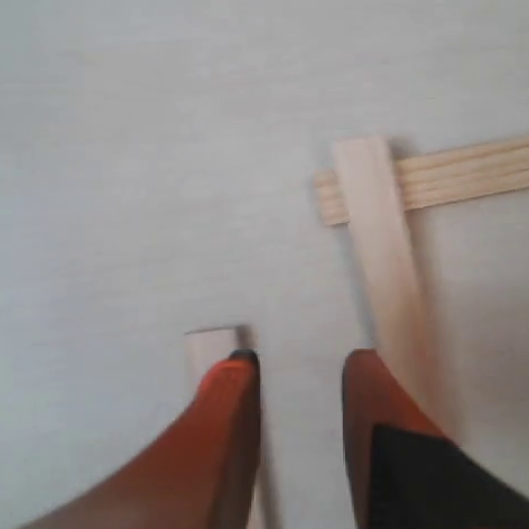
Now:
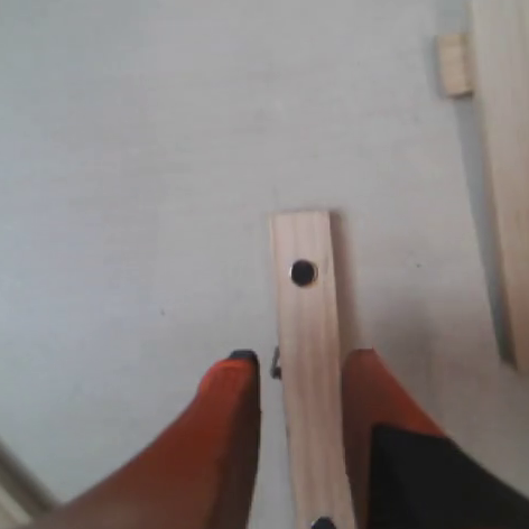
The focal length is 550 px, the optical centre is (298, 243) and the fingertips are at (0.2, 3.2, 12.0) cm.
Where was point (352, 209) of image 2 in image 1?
[255, 324]
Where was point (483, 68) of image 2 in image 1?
[350, 201]
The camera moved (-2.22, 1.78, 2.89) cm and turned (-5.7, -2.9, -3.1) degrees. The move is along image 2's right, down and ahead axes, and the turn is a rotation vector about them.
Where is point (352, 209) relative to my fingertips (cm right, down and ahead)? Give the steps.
Match in image 1: (255, 324)
Lens distortion: small
Without the rotation = (255, 324) rotated by (5.7, 2.9, 3.1) degrees = (280, 267)
Disparity in x = 280 - 352 = -72 px
Pixels from centre = 280 - 298 = -18 px
Depth = (focal length * move right - pixels from centre * move ahead) / disparity = (550 * (-2.22) - (-18) * 2.89) / (-72) = (-1221 - (-52.02)) / (-72) = -1168.98 / (-72) = 16.2 cm
Right of the camera = (x - centre x) * depth / focal length = (352 - 298) * 16.2 / 550 = 1.6 cm
Down from the camera = (y - centre y) * depth / focal length = (209 - 243) * 16.2 / 550 = -1.0 cm
From the fingertips = (right, down, depth) - fingertips = (1.6, -1.0, 16.2) - (0.2, 3.2, 12.0) = (1.4, -4.2, 4.2) cm
Would closing now pinch that exact spot? no
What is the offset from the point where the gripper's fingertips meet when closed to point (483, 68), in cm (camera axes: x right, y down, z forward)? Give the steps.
Match in image 1: (350, 201)
Lens distortion: small
Without the rotation = (350, 201) rotated by (5.7, 2.9, 3.1) degrees = (383, 149)
Disparity in x = 383 - 483 = -100 px
Pixels from centre = 383 - 298 = 85 px
Depth = (focal length * move right - pixels from centre * move ahead) / disparity = (550 * (-2.22) - 85 * 2.89) / (-100) = (-1221 - 245.65) / (-100) = -1466.65 / (-100) = 14.7 cm
Right of the camera = (x - centre x) * depth / focal length = (483 - 298) * 14.7 / 550 = 4.9 cm
Down from the camera = (y - centre y) * depth / focal length = (68 - 243) * 14.7 / 550 = -4.7 cm
From the fingertips = (right, down, depth) - fingertips = (4.9, -4.7, 14.7) - (0.2, 3.2, 12.0) = (4.7, -7.9, 2.7) cm
Would closing now pinch that exact spot? no
